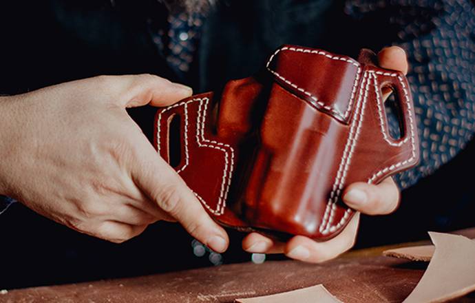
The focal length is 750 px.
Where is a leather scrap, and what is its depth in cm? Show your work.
Position in the image: (412, 253)
Edge pixels: (383, 253), (433, 252)
Span in the image = sqrt((433 - 383)^2 + (253 - 252)^2) = 50 px
Physical span ≈ 3.8 cm
Depth = focal length * physical span / span in the image = 750 * 3.8 / 50 = 57.0 cm
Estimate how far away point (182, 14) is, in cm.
68.3
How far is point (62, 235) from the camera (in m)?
0.74
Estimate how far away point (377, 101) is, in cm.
49.6
